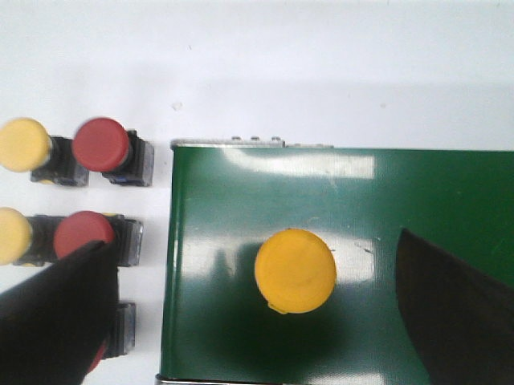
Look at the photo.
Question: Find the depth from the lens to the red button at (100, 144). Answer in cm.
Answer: 27.2 centimetres from the camera.

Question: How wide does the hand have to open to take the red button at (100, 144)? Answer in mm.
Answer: It measures about 39 millimetres.

